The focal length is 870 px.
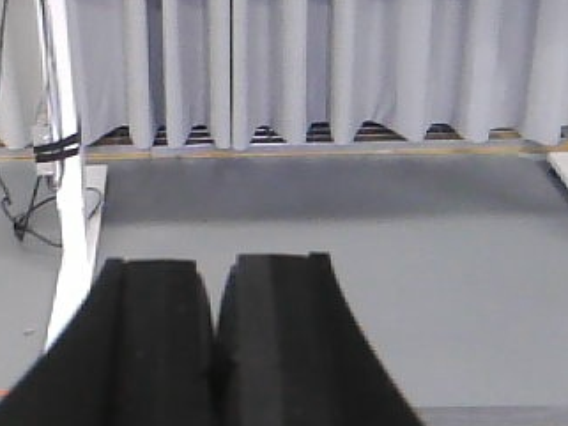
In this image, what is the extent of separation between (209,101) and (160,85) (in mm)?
119

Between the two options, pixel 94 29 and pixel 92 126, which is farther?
pixel 92 126

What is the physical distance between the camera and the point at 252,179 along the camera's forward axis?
1962mm

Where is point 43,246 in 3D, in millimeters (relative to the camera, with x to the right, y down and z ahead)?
(-471, 67, 1706)

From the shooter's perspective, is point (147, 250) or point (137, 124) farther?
point (137, 124)

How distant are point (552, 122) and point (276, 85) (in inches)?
25.25

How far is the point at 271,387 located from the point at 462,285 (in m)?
1.616

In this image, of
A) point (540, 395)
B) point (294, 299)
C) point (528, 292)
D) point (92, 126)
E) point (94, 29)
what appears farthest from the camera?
point (92, 126)

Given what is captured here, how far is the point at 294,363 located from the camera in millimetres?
102

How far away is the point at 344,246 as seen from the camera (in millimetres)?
1758

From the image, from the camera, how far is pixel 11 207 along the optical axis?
1820 millimetres

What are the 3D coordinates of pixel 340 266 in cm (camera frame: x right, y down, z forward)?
(10.4, 9.7, 166.3)

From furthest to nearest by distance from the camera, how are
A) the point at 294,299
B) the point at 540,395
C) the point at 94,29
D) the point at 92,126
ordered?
the point at 92,126, the point at 94,29, the point at 540,395, the point at 294,299

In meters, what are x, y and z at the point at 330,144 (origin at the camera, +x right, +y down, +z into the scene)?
(0.108, -0.161, 2.056)

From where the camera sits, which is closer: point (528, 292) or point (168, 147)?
point (528, 292)

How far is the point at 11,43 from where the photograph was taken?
1879 mm

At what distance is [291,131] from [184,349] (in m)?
1.923

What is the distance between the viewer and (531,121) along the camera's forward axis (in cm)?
207.4

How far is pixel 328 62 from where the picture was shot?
1.979 meters

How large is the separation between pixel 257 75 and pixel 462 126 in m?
0.500

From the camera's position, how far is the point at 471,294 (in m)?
1.657

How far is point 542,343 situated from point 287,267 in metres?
1.498

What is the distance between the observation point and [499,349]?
1535 millimetres
